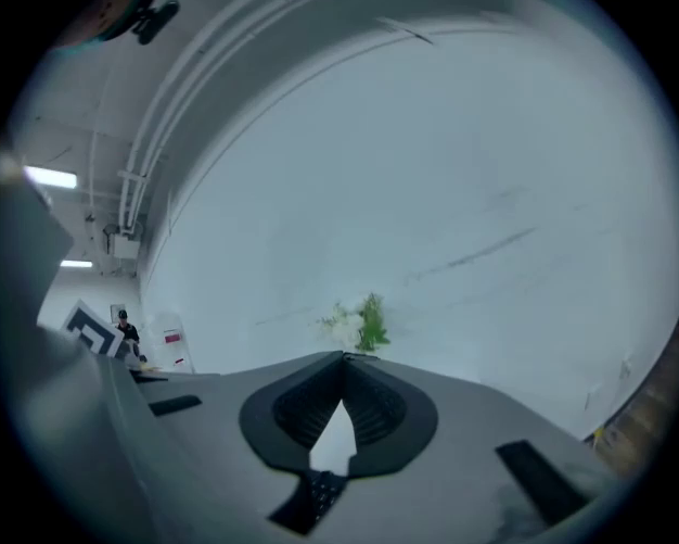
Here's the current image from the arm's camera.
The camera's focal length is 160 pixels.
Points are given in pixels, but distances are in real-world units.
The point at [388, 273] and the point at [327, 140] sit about 56 centimeters from each other.
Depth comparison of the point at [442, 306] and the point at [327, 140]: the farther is the point at [327, 140].
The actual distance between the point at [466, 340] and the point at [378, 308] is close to 27 centimeters.
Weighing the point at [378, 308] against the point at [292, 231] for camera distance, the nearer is the point at [378, 308].
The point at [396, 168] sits 44 centimeters from the camera.
